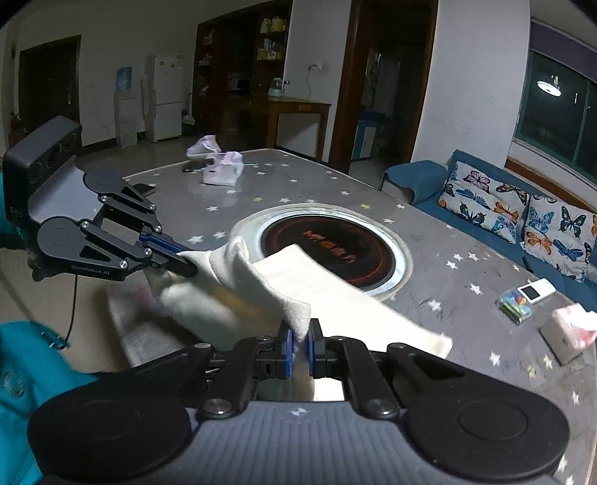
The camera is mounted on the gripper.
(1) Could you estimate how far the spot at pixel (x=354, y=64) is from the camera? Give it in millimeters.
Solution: 2166 mm from the camera.
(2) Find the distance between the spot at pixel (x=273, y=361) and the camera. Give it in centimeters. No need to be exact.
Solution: Depth: 9 cm.
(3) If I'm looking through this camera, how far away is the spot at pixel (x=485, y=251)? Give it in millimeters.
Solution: The camera is 547 mm from the spot at pixel (x=485, y=251).
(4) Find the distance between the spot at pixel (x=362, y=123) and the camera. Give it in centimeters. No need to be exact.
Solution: I'd estimate 310 cm.
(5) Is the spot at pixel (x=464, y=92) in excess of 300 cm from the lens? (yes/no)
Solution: No
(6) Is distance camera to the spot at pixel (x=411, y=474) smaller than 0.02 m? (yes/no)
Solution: No
